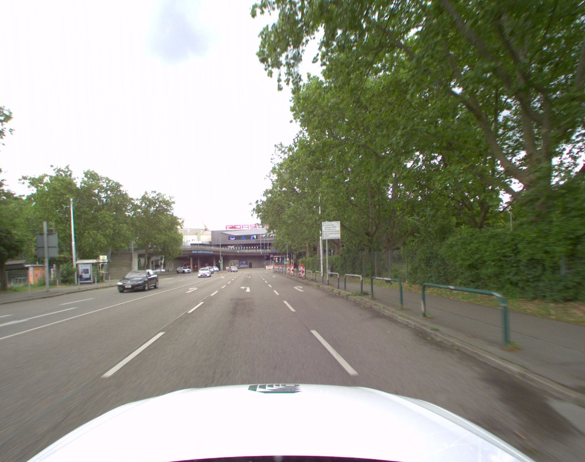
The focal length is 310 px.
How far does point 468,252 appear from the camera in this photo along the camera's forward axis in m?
12.2

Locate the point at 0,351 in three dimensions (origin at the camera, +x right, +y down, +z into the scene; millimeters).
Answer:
(-5353, 2158, 5162)

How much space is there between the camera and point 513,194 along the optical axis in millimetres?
10999

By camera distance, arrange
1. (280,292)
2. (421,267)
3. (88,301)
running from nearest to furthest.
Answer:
(88,301) < (421,267) < (280,292)

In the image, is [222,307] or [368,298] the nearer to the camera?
[222,307]

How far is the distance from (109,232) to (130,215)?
15.8 m

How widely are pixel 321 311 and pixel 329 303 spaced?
86.0 inches

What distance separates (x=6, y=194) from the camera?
1632cm

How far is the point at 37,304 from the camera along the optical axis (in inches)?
545

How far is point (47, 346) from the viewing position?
551 centimetres

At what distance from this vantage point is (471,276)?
40.4 ft

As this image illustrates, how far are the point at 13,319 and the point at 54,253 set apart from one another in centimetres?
1579

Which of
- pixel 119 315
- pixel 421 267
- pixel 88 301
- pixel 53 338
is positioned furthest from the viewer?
pixel 421 267

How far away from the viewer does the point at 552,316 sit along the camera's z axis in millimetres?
7617

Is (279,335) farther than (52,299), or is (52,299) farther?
(52,299)

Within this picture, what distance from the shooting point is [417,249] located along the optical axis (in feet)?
57.4

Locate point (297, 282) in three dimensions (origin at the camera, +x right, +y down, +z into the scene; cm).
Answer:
(32, 461, 2812)

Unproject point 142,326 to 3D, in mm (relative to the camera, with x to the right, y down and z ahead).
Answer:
(-3821, 2382, 7469)

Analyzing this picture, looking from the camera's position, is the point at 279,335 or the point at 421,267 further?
the point at 421,267

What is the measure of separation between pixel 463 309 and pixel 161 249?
58.3 m

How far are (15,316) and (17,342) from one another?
214 inches

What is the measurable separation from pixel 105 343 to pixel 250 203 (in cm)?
2892

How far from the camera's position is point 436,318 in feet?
25.7
